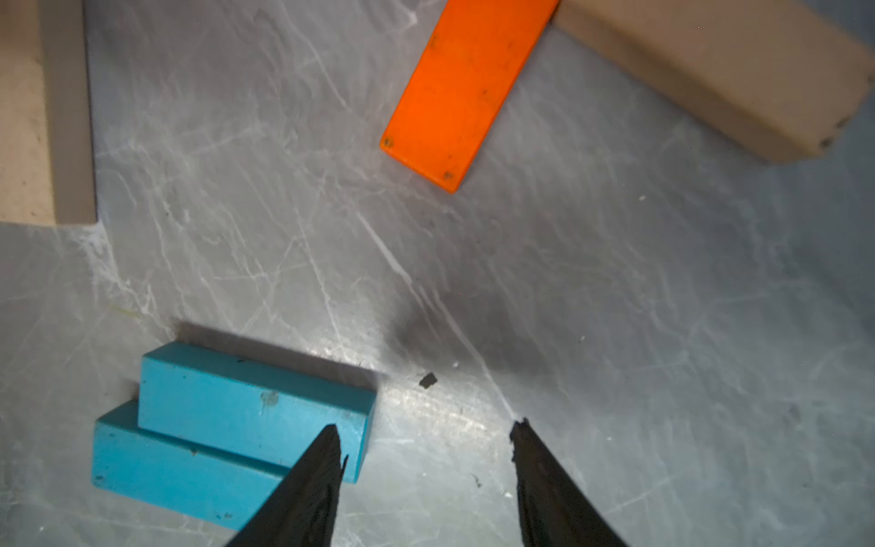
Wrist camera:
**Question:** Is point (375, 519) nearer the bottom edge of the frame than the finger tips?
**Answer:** Yes

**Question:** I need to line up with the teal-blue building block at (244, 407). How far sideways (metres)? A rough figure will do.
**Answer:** Left by 0.07 metres

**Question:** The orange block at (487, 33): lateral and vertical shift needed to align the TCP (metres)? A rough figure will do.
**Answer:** Right by 0.02 metres, then up by 0.11 metres

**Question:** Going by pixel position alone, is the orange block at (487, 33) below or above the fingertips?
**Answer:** Above

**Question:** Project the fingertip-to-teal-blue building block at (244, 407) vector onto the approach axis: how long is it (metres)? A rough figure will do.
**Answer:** 0.02 metres

